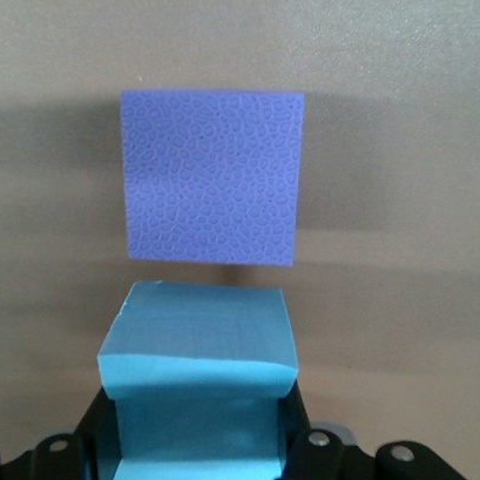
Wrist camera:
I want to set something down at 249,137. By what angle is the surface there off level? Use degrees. 1
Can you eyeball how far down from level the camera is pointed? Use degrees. 70
